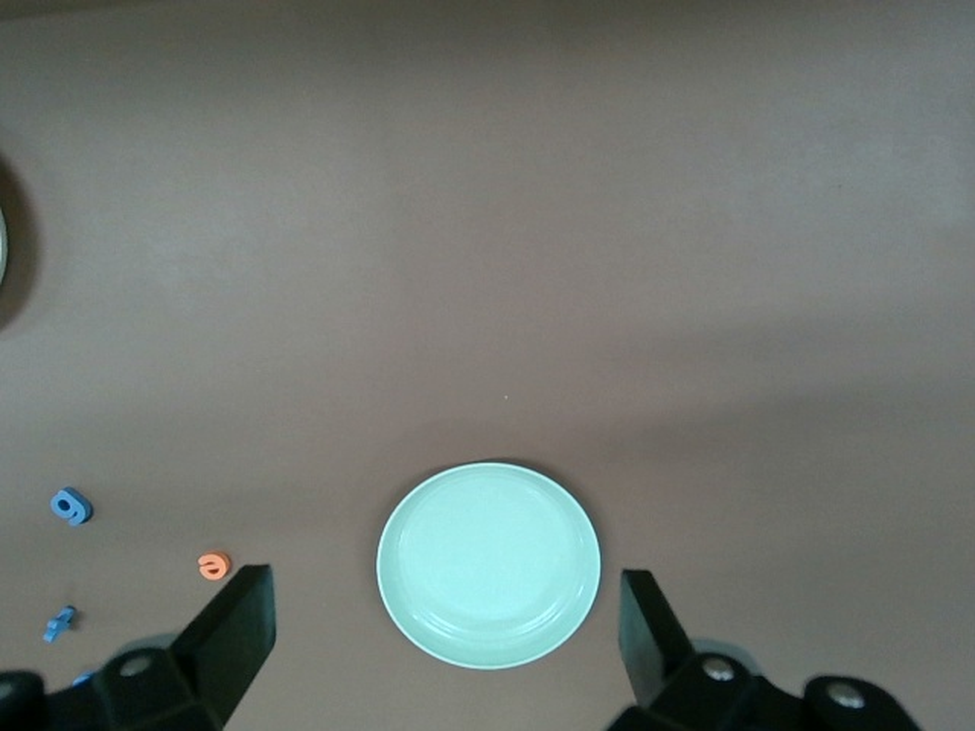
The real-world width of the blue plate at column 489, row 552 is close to 0.20 m.
